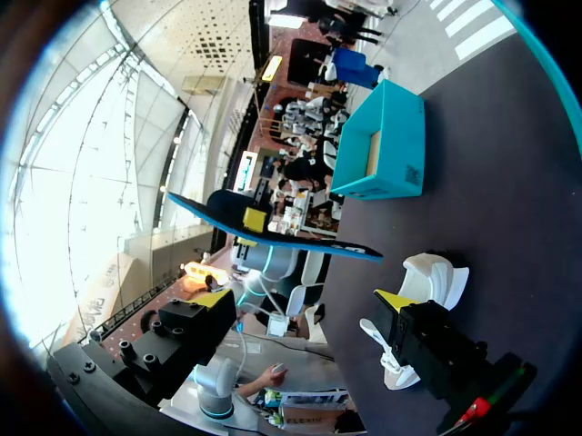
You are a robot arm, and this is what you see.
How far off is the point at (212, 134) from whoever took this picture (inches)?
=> The distance from the camera to the point at (212, 134) is 226.2 inches.
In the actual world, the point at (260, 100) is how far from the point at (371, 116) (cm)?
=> Measured in 3D, the distance from the point at (260, 100) to the point at (371, 116) is 772.0 centimetres.
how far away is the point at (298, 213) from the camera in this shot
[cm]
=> The point at (298, 213) lies at roughly 284.4 centimetres from the camera.
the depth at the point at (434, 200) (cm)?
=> The point at (434, 200) is at a depth of 35.6 centimetres.
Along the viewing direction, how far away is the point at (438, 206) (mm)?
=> The point at (438, 206) sits 338 millimetres from the camera.
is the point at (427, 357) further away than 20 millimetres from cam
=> yes
